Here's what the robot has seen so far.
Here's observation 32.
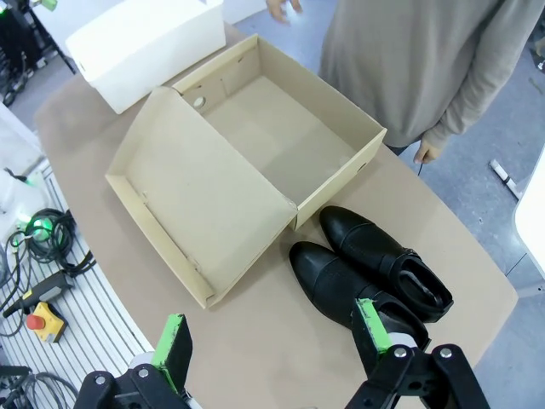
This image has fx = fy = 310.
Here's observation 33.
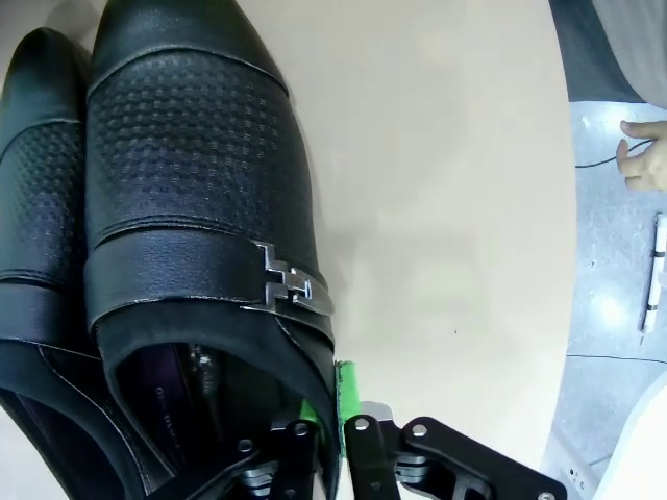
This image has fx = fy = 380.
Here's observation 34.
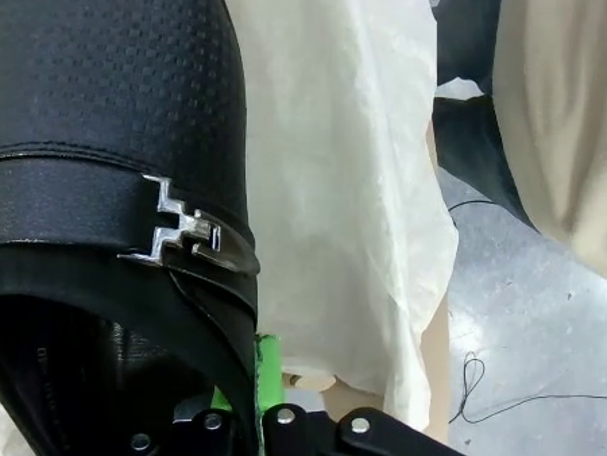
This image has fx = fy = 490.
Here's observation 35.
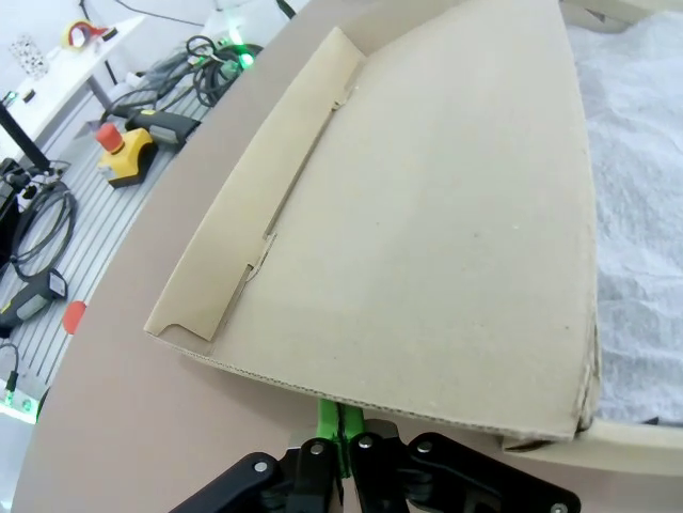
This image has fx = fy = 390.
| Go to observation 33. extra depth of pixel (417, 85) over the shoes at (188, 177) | 6.7 centimetres |
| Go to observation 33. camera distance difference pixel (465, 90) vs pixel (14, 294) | 6.4 centimetres |
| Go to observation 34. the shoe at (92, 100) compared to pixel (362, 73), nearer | the shoe at (92, 100) |
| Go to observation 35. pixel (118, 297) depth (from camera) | 28.9 centimetres |
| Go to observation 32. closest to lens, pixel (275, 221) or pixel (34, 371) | pixel (275, 221) |
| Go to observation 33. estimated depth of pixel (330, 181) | 18.3 centimetres |
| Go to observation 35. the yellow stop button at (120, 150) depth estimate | 54.6 centimetres |
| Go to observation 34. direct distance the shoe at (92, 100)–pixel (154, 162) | 2.0 centimetres |
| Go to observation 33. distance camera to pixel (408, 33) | 16.5 centimetres |
